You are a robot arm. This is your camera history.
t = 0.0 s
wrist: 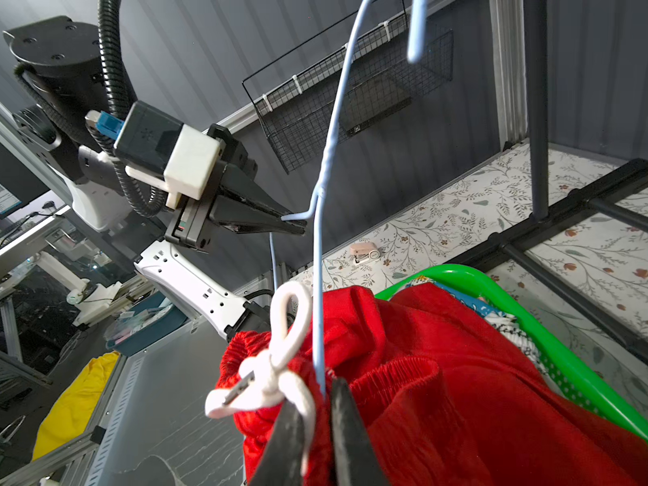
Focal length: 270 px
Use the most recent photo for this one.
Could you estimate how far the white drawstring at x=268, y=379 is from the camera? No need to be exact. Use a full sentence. As far as I can tell, the white drawstring at x=268, y=379 is 8 centimeters from the camera.
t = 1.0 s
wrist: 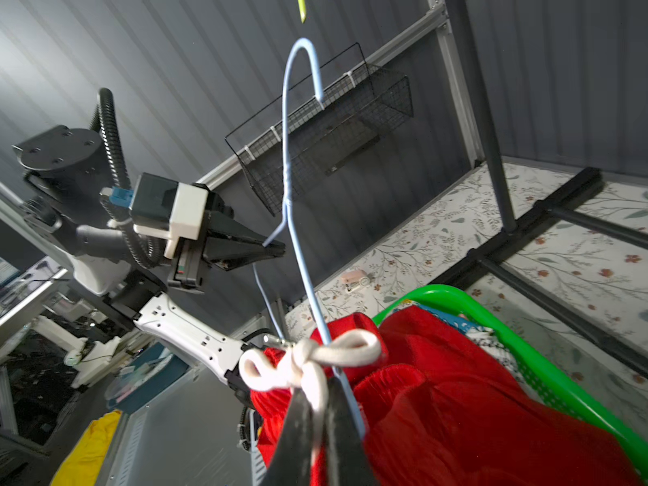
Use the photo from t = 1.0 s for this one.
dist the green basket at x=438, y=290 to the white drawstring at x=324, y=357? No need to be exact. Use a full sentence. The 3D distance between the green basket at x=438, y=290 and the white drawstring at x=324, y=357 comes to 38 centimeters.
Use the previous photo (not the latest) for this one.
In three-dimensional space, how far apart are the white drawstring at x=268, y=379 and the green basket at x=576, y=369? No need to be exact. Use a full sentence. Measured point to point, the white drawstring at x=268, y=379 and the green basket at x=576, y=369 are 32 centimeters apart.
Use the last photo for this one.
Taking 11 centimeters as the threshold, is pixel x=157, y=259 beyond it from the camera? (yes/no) yes
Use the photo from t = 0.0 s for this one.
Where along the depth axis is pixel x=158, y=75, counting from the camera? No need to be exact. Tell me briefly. The distance between the lens and pixel x=158, y=75 is 53 centimeters.
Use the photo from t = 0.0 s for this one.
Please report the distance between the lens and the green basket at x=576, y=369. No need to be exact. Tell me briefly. The depth of the green basket at x=576, y=369 is 26 centimeters.
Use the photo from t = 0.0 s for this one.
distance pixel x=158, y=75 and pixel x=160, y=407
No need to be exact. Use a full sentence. A straight line from pixel x=158, y=75 to pixel x=160, y=407 would be 65 centimeters long.
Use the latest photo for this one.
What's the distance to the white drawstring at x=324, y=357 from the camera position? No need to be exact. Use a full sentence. The estimated depth of the white drawstring at x=324, y=357 from the camera is 9 centimeters.
